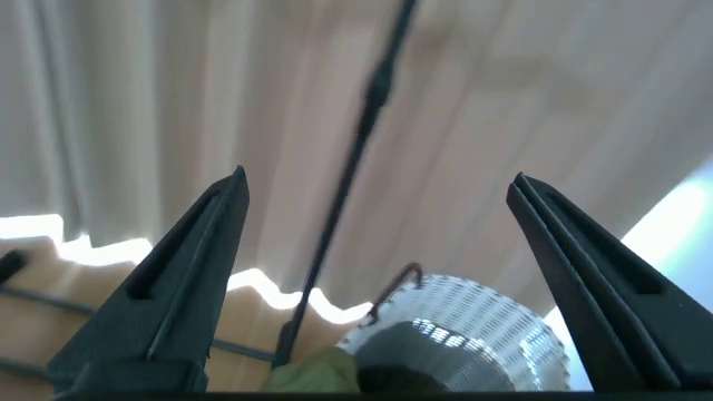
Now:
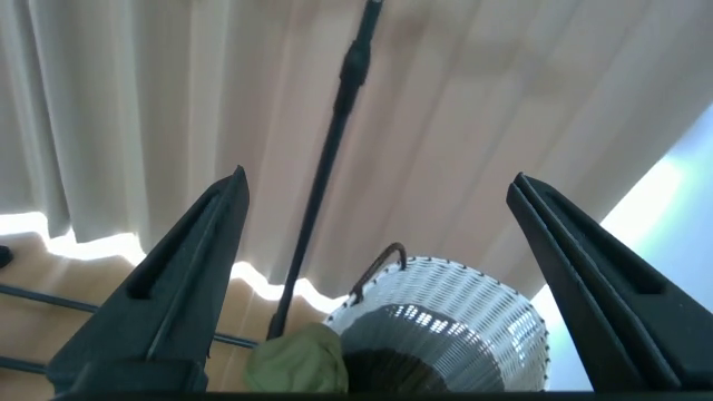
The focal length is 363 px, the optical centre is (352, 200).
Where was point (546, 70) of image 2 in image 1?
[569, 86]
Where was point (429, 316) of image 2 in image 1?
[443, 334]
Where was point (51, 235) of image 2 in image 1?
[65, 239]
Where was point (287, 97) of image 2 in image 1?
[305, 108]
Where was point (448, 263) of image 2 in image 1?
[464, 282]
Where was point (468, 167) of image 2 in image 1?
[485, 181]
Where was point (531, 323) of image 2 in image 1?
[549, 345]
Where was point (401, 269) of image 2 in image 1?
[417, 287]
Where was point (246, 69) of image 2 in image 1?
[264, 79]
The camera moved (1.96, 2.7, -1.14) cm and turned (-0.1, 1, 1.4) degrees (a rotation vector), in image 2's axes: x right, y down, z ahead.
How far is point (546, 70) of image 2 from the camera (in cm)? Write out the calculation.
Match in image 1: (569, 86)
Lens distortion: small
Corrected for the turn = (569, 86) rotated by (0.1, -1, -1.4) degrees = (558, 81)
Parallax in x = 558 - 546 = 12 px
Pixels from centre = 558 - 352 = 206 px
Depth = (focal length * move right - pixels from centre * move ahead) / parallax = (363 * 1.96 - 206 * (-1.14)) / 12 = (711.48 - (-234.84)) / 12 = 946.32 / 12 = 78.9 cm
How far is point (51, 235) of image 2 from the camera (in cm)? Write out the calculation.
Match in image 1: (65, 239)
Lens distortion: small
Corrected for the turn = (65, 239) rotated by (0.1, -1, -1.4) degrees = (56, 246)
Parallax in y = 246 - 235 = 11 px
Pixels from centre = 246 - 200 = 46 px
Depth = (focal length * move down - pixels from centre * move ahead) / parallax = (363 * 2.7 - 46 * (-1.14)) / 11 = (980.1 - (-52.44)) / 11 = 1032.54 / 11 = 93.9 cm
